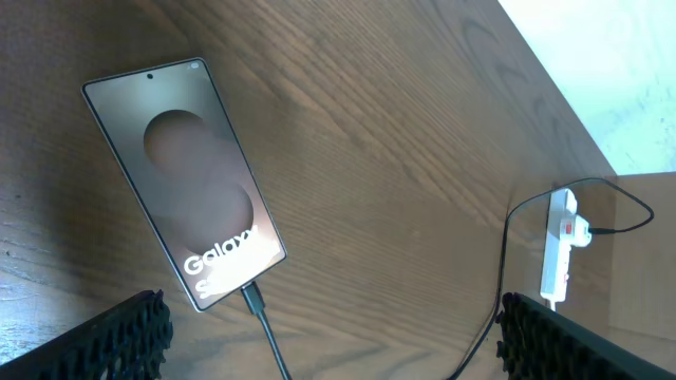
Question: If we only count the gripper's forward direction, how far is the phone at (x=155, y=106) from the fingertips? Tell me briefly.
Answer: 15.0cm along the approach axis.

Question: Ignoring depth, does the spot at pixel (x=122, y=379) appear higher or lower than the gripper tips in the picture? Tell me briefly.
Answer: In the picture, the spot at pixel (x=122, y=379) appears lower than the gripper tips.

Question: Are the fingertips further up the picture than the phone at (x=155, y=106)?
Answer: No.

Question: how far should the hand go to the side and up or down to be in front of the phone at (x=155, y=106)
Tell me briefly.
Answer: Move 11.9cm to the left and 2.5cm up.

